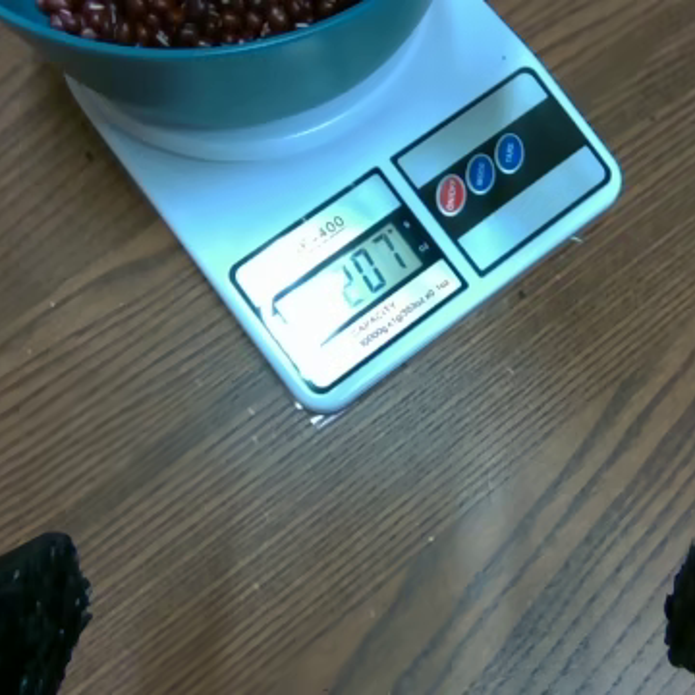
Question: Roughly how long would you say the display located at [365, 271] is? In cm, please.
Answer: 5.1 cm.

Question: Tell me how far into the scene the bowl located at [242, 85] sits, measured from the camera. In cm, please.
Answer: 16.9 cm.

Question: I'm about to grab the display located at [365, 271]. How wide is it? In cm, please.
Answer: 2.1 cm.

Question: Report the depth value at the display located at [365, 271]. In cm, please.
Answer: 22.6 cm.

